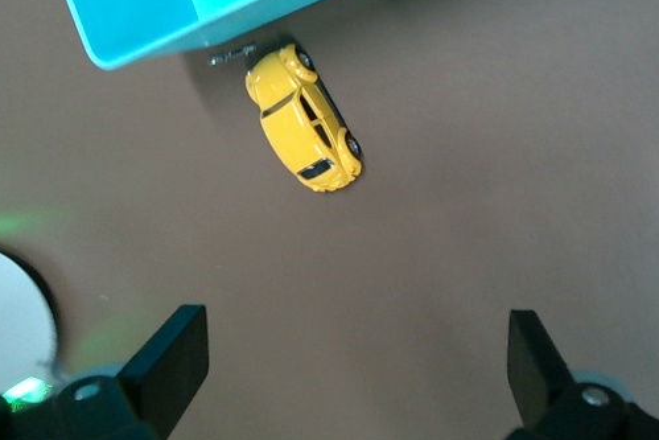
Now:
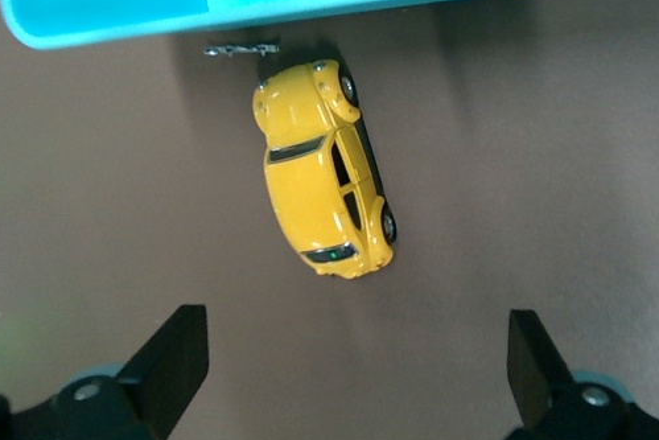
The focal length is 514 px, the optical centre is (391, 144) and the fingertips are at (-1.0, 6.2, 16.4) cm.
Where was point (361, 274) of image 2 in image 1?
[343, 184]
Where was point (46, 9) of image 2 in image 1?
[107, 41]
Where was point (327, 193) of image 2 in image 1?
[303, 126]
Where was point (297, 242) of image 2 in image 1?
[293, 166]
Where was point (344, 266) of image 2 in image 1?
[327, 177]
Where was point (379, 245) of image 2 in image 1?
[349, 158]
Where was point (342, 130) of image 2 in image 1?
[306, 86]
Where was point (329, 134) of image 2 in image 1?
[296, 90]
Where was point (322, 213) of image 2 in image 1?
[303, 141]
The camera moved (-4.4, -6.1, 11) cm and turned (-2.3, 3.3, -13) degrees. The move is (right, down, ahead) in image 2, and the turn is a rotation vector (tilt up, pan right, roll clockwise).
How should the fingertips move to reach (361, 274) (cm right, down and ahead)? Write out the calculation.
Same point in image 1: (343, 184)
Lens distortion: small
Corrected for the turn = (343, 184) rotated by (2.3, -3.3, 13) degrees = (308, 148)
Disparity in y = 148 - 274 = -126 px
Pixels from centre = 148 - 144 = 4 px
Depth = (focal length * move down - pixels from centre * move ahead) / disparity = (514 * (-6.1) - 4 * 11) / (-126) = (-3135.4 - 44) / (-126) = -3179.4 / (-126) = 25.2 cm
Right of the camera = (x - centre x) * depth / focal length = (361 - 391) * 25.2 / 514 = -1.5 cm
Down from the camera = (y - centre y) * depth / focal length = (274 - 144) * 25.2 / 514 = 6.4 cm
Offset = (right, down, depth) - fingertips = (-1.5, 6.4, 25.2) - (-1.0, 6.2, 16.4) = (-0.5, 0.2, 8.8) cm
Between the fingers? no
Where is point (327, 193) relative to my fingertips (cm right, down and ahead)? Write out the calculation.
Same point in image 1: (303, 126)
Lens distortion: small
Corrected for the turn = (303, 126) rotated by (2.3, -3.3, 13) degrees = (281, 82)
Disparity in y = 82 - 193 = -111 px
Pixels from centre = 82 - 144 = -62 px
Depth = (focal length * move down - pixels from centre * move ahead) / disparity = (514 * (-6.1) - (-62) * 11) / (-111) = (-3135.4 - (-682)) / (-111) = -2453.4 / (-111) = 22.1 cm
Right of the camera = (x - centre x) * depth / focal length = (327 - 391) * 22.1 / 514 = -2.8 cm
Down from the camera = (y - centre y) * depth / focal length = (193 - 144) * 22.1 / 514 = 2.1 cm
Offset = (right, down, depth) - fingertips = (-2.8, 2.1, 22.1) - (-1.0, 6.2, 16.4) = (-1.8, -4.1, 5.7) cm
Between the fingers? no
